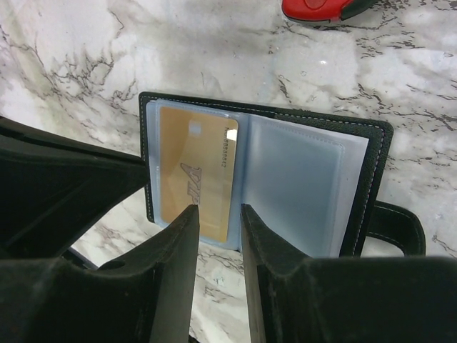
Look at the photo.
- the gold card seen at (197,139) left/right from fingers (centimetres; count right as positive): -1.4
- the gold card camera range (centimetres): 17.3
